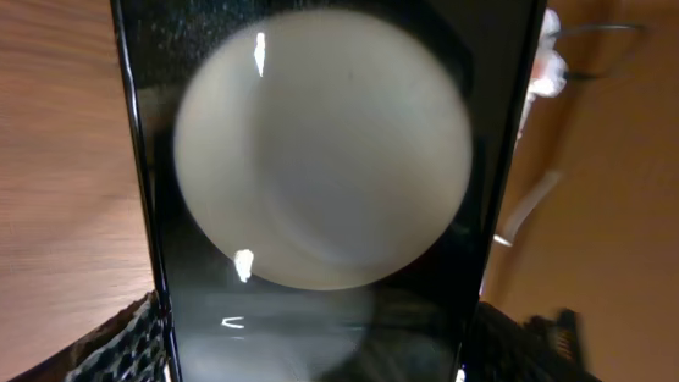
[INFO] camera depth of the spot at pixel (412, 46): 0.07 m
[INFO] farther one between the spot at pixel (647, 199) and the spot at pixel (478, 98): the spot at pixel (647, 199)
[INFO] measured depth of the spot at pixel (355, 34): 0.07 m
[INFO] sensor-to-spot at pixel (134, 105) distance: 0.07 m
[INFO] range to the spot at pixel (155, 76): 0.07 m
